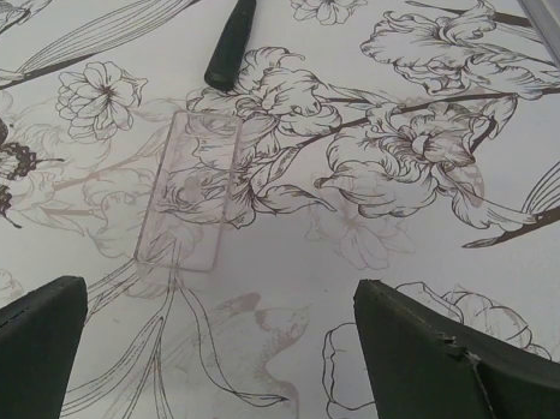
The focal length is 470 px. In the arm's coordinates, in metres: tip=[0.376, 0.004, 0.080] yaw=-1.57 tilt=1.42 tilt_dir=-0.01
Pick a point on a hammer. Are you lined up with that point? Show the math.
Hammer: pixel (240, 16)
Spot straight below the gripper: (212, 356)
Error right in the picture: about 0.016 m
Error up in the picture: about 0.218 m
Picture right, in the arm's axes = (cos(yaw), sin(yaw)) = (cos(-1.57), sin(-1.57)) = (0.001, -1.000)
Picture up, in the arm's axes = (-sin(yaw), cos(yaw)) = (1.000, 0.001)
Move = error right * picture right + error up * picture up = 0.016 * (0.001, -1.000) + 0.218 * (1.000, 0.001) = (0.218, -0.016) m
Target = tip + move = (0.376, 0.004) + (0.218, -0.016) = (0.594, -0.012) m
Distance to move = sqrt(0.218^2 + (-0.016)^2) = 0.219 m
Lined up (within 0.02 m)? 0.219 >= 0.02, so no
